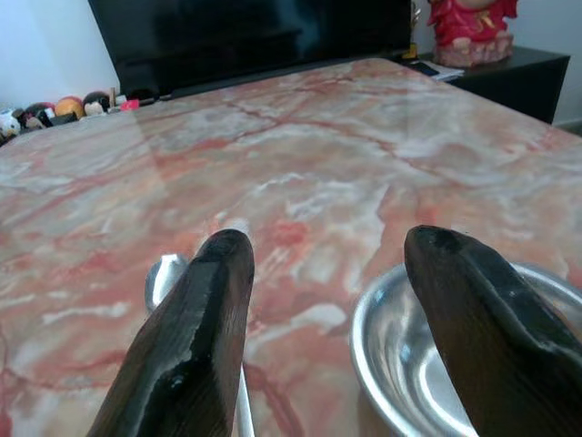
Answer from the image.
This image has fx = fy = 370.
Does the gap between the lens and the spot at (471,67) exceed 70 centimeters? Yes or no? Yes
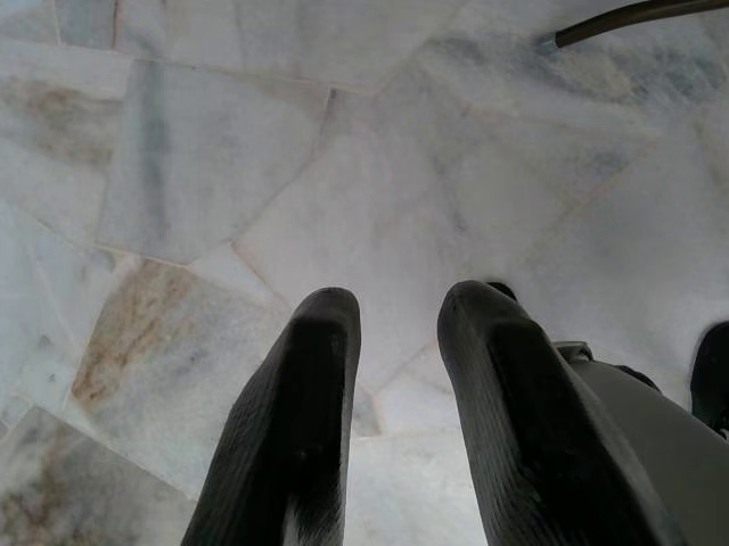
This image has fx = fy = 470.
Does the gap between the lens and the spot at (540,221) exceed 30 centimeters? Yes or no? Yes
